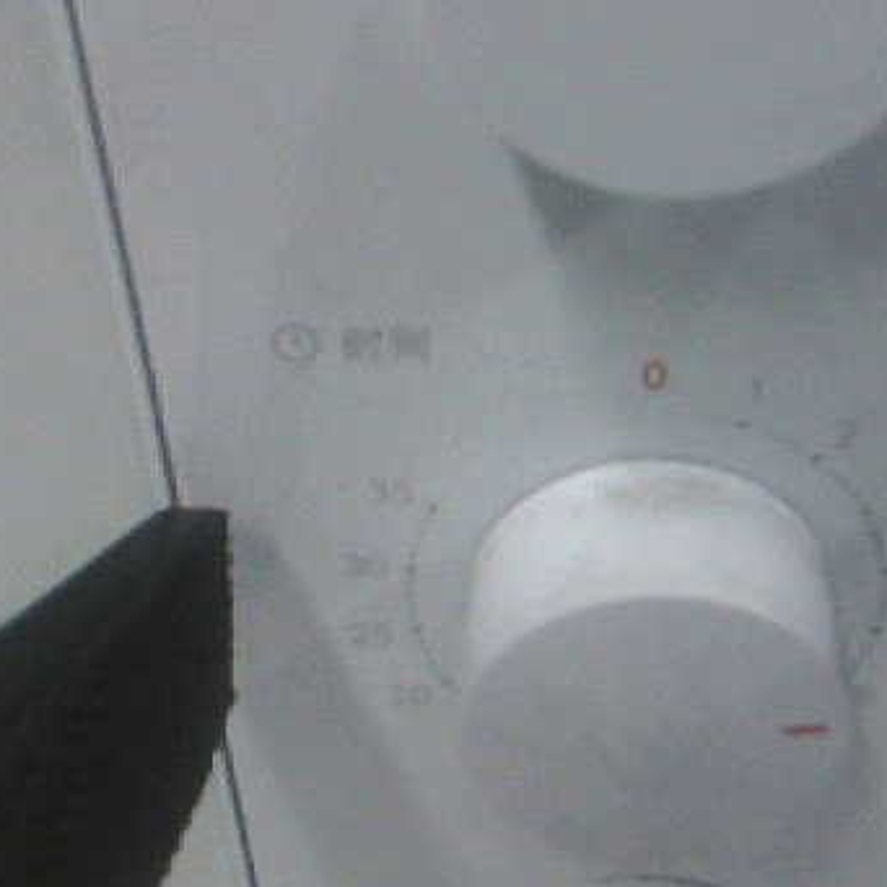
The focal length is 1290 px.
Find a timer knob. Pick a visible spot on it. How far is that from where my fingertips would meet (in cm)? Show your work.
Where the fingertips would meet: at (609, 597), depth ~ 12.0 cm
Timer knob: at (649, 665), depth ~ 11.4 cm
Ahead = object depth - fingertip depth = 11.4 - 12.0 = -0.6 cm
Right of the fingertips ~ 0.3 cm
Down from the fingertips ~ 0.4 cm
Total distance = sqrt(ahead**2 + right**2 + down**2) = sqrt((-0.6)**2 + 0.3**2 + 0.4**2) = 0.8 cm
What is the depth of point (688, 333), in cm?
11.6
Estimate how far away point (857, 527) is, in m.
0.13
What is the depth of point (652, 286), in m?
0.11
